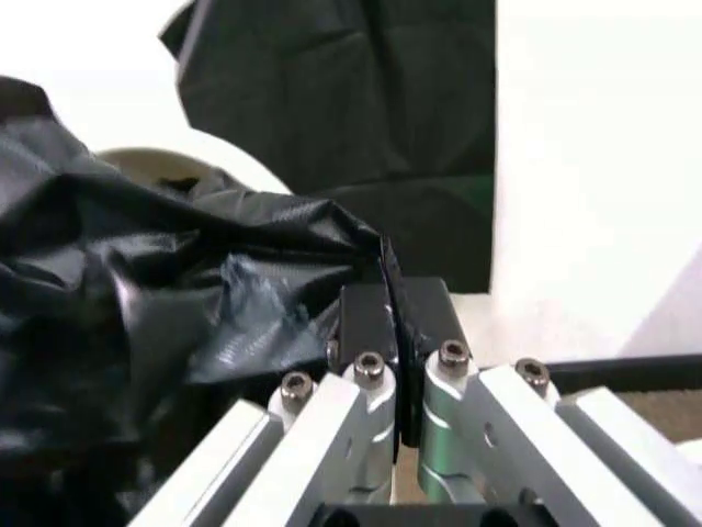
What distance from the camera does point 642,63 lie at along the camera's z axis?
1.063 feet

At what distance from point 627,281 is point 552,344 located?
0.111m

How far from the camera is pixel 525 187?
0.394 m

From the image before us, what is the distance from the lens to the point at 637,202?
388 mm

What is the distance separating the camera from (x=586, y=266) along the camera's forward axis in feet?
1.426

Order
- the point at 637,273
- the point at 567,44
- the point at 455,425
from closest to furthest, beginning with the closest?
the point at 455,425
the point at 567,44
the point at 637,273

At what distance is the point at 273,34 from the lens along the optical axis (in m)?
0.326

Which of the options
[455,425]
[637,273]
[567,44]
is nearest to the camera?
[455,425]

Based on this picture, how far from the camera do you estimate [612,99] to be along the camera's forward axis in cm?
34.1

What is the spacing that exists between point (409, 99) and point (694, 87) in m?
0.270

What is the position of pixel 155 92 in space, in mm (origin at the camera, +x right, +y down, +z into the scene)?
(-210, -144, 391)

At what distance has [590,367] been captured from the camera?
51.4 centimetres

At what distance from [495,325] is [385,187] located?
24.1 centimetres

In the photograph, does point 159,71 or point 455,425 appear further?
point 159,71

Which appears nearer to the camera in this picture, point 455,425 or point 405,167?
point 455,425

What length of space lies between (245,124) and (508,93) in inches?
10.52

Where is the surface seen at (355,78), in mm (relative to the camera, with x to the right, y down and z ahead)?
(10, -132, 332)

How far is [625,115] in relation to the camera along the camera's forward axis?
34.7 cm

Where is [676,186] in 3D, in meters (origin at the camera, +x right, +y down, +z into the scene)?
(0.357, -0.064, 0.375)

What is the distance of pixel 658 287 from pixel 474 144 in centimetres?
30.6

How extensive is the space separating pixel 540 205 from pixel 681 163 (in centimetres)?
13.6

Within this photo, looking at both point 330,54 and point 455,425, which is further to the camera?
point 330,54

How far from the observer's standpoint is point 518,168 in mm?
385
